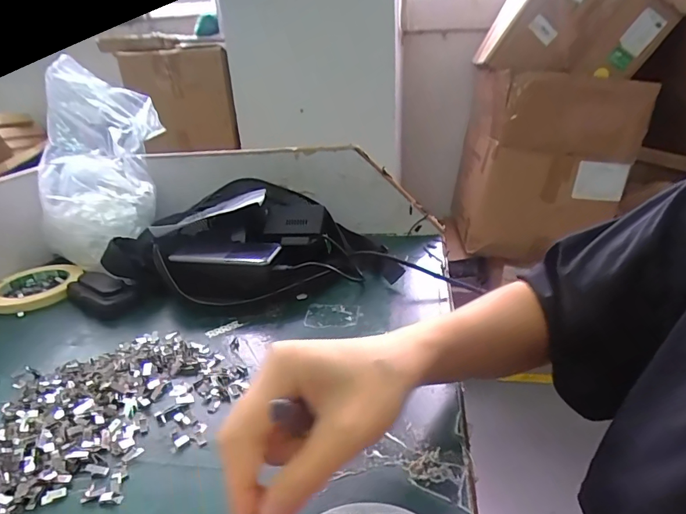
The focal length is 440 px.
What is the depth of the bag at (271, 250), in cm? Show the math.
Endpoints: (113, 275), (365, 236)
Real size ~ 32.3 cm
Apparent size = sqrt((365 - 113)**2 + (275 - 236)**2) = 255 px
Distance = focal length * real size / apparent size = 440 * 32.3 / 255 = 55.7 cm
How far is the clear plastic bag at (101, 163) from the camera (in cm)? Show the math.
Endpoints: (98, 77), (85, 270)
Real size ~ 26.1 cm
Apparent size = sqrt((98 - 85)**2 + (270 - 77)**2) = 193 px
Distance = focal length * real size / apparent size = 440 * 26.1 / 193 = 59.5 cm
